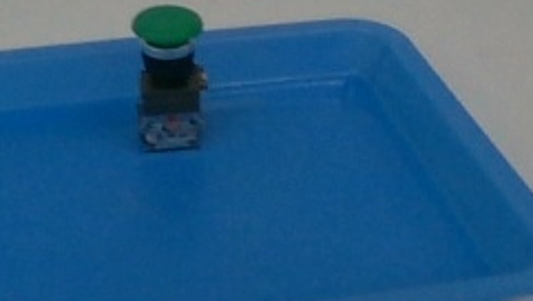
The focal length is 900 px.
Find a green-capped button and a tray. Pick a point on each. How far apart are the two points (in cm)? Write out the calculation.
Green-capped button: pixel (164, 27), depth ≈ 47.0 cm
Tray: pixel (18, 237), depth ≈ 44.8 cm
Difference across the image ≈ 13.2 cm
Depth difference = 47.0 − 44.8 = 2.2 cm
Straight-line distance = √(difference across the image² + depth difference²) = √(13.2² + 2.2²) = 13.4 cm
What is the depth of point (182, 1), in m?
0.674
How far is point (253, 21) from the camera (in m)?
0.639
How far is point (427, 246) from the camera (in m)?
0.441
